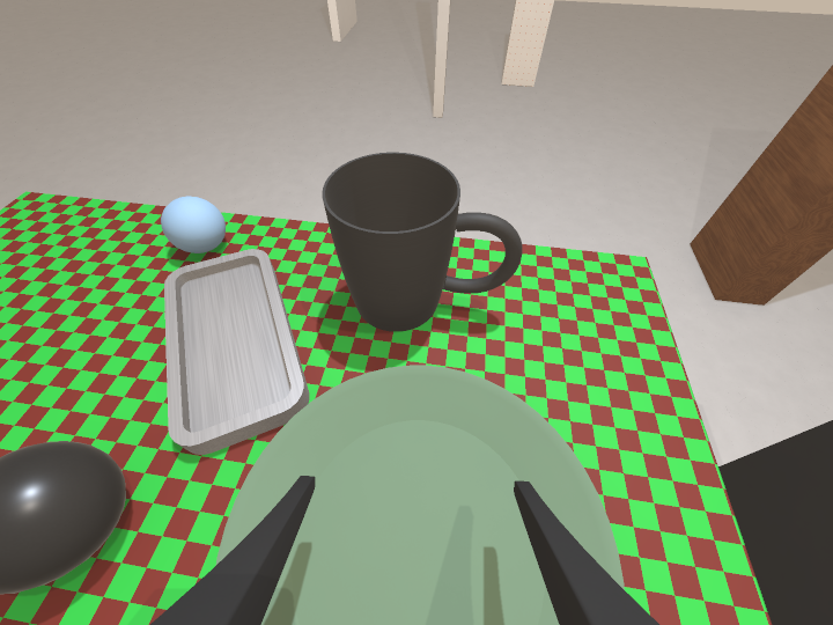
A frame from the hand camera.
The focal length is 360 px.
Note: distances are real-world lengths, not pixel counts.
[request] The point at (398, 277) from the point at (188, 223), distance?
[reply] 17.4 centimeters.
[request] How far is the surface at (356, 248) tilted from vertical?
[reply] 1 deg.
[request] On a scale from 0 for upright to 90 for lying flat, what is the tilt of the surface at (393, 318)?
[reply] 7 deg.
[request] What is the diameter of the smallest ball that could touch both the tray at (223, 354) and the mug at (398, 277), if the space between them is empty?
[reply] 4.5 centimeters.
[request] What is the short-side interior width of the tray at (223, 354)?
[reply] 5.7 centimeters.
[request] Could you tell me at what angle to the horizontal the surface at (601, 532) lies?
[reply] 23 deg.
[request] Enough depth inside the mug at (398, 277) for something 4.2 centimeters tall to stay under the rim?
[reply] Yep.
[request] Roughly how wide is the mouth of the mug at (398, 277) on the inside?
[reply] 7.1 centimeters.
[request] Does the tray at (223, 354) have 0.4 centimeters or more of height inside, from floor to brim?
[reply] Yep.
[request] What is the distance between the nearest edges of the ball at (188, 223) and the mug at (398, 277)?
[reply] 11.2 centimeters.
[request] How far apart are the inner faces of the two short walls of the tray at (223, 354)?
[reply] 12.5 centimeters.
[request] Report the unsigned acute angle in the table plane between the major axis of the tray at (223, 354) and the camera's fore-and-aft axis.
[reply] 25 deg.
